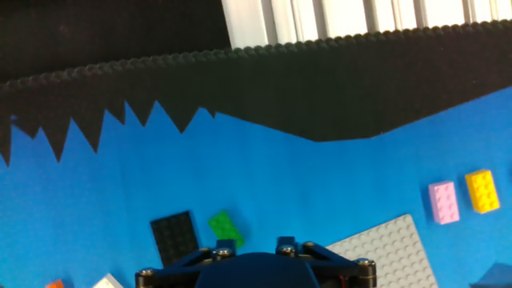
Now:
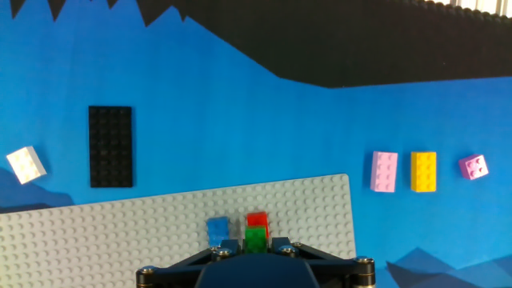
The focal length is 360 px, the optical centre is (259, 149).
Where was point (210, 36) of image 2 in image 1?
[242, 123]
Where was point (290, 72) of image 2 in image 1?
[326, 134]
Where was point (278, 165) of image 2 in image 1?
[340, 224]
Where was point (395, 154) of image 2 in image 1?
[451, 184]
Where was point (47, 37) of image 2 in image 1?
[94, 169]
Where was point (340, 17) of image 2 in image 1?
[360, 68]
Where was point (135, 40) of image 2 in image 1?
[175, 148]
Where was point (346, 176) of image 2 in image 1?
[408, 216]
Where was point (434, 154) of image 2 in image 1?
[488, 172]
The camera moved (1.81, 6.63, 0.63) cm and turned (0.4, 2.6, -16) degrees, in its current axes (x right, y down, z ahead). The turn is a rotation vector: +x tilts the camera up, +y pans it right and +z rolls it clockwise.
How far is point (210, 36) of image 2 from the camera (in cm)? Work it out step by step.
Same point in image 1: (242, 123)
Lens distortion: small
Without the rotation = (242, 123) rotated by (-0.4, -2.6, 16) degrees = (233, 119)
Disparity in y = 119 - 36 = 83 px
Pixels from centre = 119 - 149 = -30 px
Depth = (focal length * move down - pixels from centre * move ahead) / disparity = (360 * 6.63 - (-30) * 0.63) / 83 = (2386.8 - (-18.9)) / 83 = 2405.7 / 83 = 29.0 cm
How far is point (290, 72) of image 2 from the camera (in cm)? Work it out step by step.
Same point in image 1: (326, 134)
Lens distortion: small
Without the rotation = (326, 134) rotated by (-0.4, -2.6, 16) degrees = (311, 153)
Disparity in y = 153 - 72 = 81 px
Pixels from centre = 153 - 149 = 4 px
Depth = (focal length * move down - pixels from centre * move ahead) / disparity = (360 * 6.63 - 4 * 0.63) / 81 = (2386.8 - 2.52) / 81 = 2384.28 / 81 = 29.4 cm
